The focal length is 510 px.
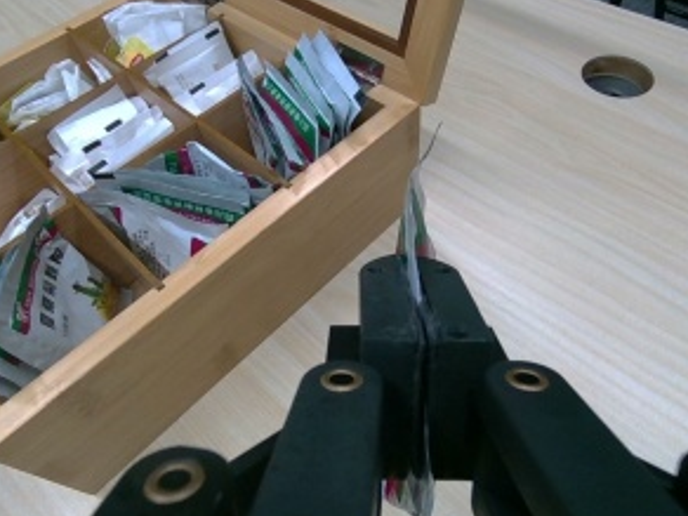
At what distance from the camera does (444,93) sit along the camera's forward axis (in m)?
0.370

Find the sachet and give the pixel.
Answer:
(411, 227)

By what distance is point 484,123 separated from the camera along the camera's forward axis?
349 mm

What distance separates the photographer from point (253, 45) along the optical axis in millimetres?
311

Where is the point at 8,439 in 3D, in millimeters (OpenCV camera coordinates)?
(-115, 62, 178)

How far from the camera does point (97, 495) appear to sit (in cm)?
23.3

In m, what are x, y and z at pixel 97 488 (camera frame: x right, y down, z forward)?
(-0.111, 0.104, 0.232)

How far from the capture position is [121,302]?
0.266 metres

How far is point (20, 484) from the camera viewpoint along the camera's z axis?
239 mm

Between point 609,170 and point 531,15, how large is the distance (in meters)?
0.179

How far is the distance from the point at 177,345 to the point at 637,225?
0.840 ft

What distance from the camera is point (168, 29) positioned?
12.78 inches

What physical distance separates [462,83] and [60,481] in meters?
0.341

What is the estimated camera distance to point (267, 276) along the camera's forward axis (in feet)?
0.784

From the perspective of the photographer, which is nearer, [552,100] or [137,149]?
[137,149]

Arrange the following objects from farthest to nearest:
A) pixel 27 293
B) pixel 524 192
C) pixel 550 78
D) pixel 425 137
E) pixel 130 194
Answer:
1. pixel 550 78
2. pixel 425 137
3. pixel 524 192
4. pixel 130 194
5. pixel 27 293

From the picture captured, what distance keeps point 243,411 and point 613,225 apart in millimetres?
229

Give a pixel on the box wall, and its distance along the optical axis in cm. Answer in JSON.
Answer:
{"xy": [215, 323], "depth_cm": 22.9}

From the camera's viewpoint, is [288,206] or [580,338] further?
[580,338]
